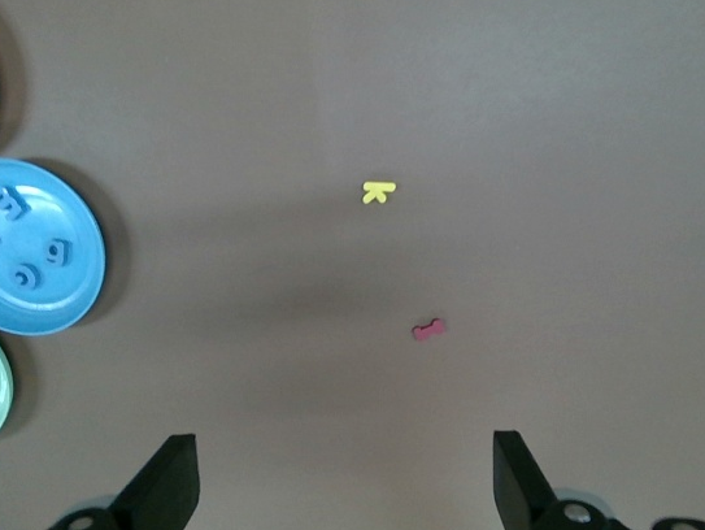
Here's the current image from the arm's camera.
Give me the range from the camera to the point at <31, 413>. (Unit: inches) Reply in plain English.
I'd estimate 25.8 in.

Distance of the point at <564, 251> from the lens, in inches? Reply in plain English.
Somewhere near 20.8 in.

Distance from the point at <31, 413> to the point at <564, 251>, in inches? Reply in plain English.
My estimate is 26.7 in.

